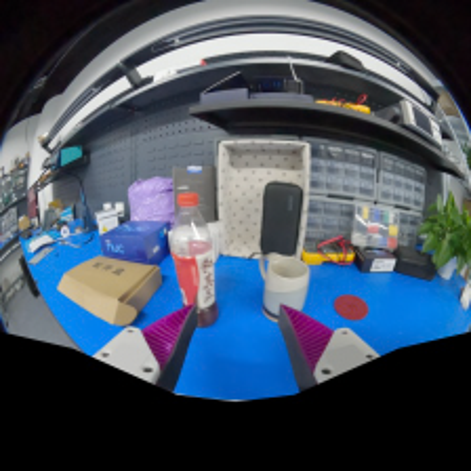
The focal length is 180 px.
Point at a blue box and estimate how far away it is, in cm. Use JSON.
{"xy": [133, 242], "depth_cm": 44.2}
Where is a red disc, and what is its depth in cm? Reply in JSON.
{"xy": [350, 308], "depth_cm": 31.6}
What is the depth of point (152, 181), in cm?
58.6
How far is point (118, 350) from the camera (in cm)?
6.5
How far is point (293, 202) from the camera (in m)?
0.469
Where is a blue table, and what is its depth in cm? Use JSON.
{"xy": [236, 347], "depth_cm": 25.5}
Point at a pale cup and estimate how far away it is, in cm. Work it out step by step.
Pixel: (284, 282)
Endpoints: (263, 287), (308, 287)
Size in pixels = 308 - 263 = 45 px
True size ~ 7.6 cm
Distance = focal length * true size / size in pixels = 180 * 7.6 / 45 = 30.4 cm
